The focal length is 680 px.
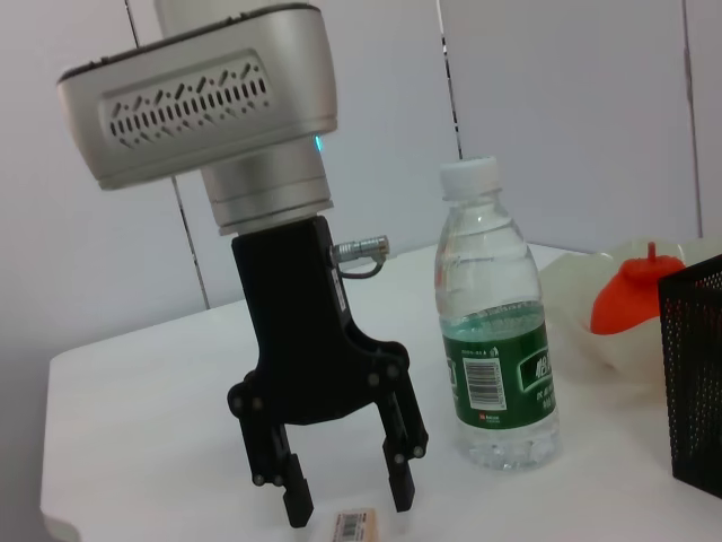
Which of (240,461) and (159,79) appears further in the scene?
(240,461)

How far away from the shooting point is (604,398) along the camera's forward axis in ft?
1.512

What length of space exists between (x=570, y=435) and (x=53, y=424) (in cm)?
44.0

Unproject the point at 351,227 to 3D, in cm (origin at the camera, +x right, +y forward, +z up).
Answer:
(-2.4, 95.0, 6.3)

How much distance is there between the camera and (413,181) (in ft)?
3.192

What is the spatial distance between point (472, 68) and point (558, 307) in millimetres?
505

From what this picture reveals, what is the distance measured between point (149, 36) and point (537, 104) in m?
0.465

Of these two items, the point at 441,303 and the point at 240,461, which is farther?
the point at 240,461

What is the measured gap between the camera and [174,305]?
2.892 ft

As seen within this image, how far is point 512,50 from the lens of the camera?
833 mm

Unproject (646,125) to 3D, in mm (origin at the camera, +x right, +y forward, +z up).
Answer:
(274, 680, 145)

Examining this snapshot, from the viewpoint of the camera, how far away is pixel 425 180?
979mm

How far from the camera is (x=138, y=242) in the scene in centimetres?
85.2

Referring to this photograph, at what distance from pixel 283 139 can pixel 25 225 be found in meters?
0.654

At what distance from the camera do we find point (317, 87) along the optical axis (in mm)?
257

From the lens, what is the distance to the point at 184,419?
55.6 cm

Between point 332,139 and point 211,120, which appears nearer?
point 211,120

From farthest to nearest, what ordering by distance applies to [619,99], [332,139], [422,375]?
[332,139], [619,99], [422,375]

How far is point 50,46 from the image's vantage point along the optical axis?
0.774 metres

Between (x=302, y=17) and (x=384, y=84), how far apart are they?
0.699 meters

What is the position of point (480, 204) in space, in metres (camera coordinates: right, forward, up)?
(0.060, 0.370, 0.037)

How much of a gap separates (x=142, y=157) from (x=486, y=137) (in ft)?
2.389

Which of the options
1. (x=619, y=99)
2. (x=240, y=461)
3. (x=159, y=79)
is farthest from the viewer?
(x=619, y=99)
